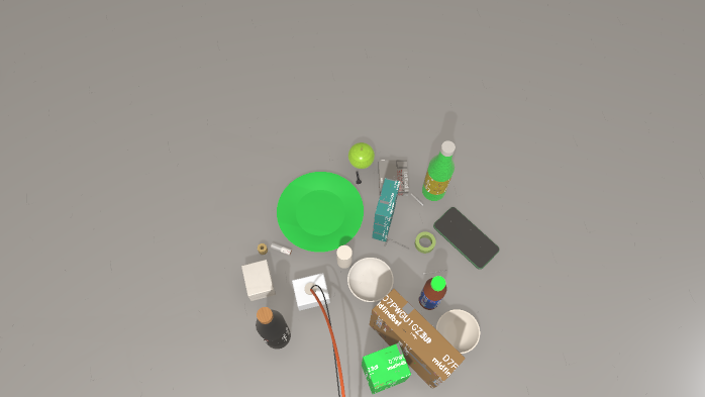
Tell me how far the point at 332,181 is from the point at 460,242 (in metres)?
0.352

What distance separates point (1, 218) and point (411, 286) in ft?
3.308

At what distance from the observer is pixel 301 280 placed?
132.7 cm

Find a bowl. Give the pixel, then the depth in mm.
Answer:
(370, 279), 1376 mm

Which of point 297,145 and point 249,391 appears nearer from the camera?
point 249,391

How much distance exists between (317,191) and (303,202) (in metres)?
0.046

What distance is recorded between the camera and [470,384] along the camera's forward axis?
128.5 centimetres

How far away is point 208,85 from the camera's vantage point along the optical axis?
5.220 feet

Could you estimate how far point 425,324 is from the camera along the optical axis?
3.848 ft

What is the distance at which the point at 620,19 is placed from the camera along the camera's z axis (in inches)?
66.83

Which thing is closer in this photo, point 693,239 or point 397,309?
point 397,309

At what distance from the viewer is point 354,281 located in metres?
1.369

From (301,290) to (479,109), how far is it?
691 mm

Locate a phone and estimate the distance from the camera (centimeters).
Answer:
[466, 237], 141.5 centimeters

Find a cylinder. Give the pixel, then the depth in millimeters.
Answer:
(344, 257), 1329 millimeters

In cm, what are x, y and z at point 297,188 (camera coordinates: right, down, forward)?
(-13.8, -2.5, 146.0)

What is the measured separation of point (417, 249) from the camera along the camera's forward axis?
4.606 ft

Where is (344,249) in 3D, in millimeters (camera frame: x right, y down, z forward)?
(-17, 117, 1336)

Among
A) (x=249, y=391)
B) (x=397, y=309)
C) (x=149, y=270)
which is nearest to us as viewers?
(x=397, y=309)

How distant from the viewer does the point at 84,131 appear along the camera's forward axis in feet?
5.021

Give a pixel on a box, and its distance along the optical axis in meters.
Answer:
(385, 209), 1.274 meters
